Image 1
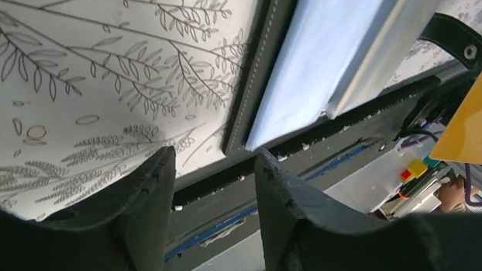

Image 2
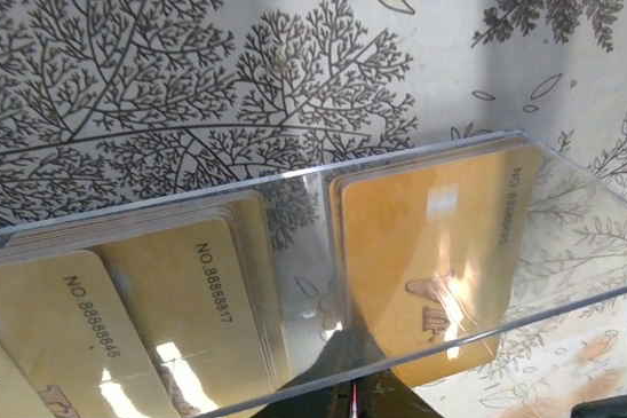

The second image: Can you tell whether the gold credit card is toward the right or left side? left
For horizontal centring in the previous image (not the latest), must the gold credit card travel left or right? left
